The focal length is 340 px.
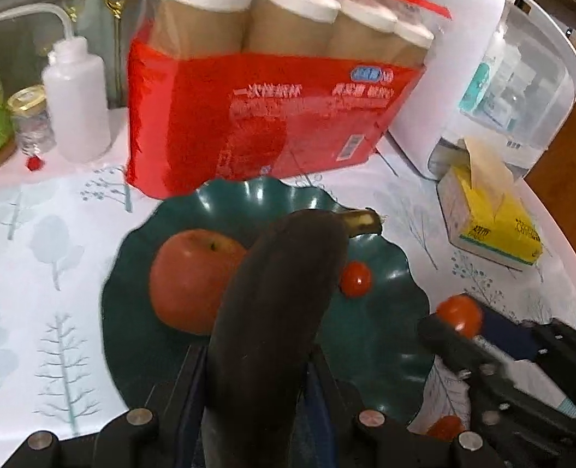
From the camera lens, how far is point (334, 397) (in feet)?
0.269

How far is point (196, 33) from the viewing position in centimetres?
16.7

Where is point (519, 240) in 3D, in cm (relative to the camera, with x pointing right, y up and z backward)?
(27.7, 0.1, -33.1)

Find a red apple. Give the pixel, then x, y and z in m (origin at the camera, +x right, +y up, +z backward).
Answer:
(192,279), at (-0.053, -0.025, -0.182)

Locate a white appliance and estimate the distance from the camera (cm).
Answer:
(487, 75), 38.6 cm

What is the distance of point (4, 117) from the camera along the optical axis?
246 mm

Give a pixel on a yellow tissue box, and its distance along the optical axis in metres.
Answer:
[492,217], 0.327 metres

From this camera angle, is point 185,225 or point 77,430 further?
point 185,225

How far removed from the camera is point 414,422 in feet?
0.700

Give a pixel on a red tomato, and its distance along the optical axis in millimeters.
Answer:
(461, 315), 156 millimeters

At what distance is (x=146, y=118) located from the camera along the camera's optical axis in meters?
0.214

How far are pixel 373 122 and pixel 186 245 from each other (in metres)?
0.237

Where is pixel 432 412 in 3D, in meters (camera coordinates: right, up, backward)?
(0.120, -0.137, -0.223)

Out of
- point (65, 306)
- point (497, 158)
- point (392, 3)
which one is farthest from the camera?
point (497, 158)

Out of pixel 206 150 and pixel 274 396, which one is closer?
pixel 274 396

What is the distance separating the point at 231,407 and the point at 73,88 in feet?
0.967

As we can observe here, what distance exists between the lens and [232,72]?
200mm

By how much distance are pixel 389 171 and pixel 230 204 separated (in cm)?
22.7

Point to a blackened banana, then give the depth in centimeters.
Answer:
(274, 337), 9.9 centimeters

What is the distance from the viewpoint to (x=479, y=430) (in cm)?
9.5

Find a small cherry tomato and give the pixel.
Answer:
(356,279)

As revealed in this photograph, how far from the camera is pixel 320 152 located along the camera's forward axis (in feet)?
1.092

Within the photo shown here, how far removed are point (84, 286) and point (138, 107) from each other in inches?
5.45
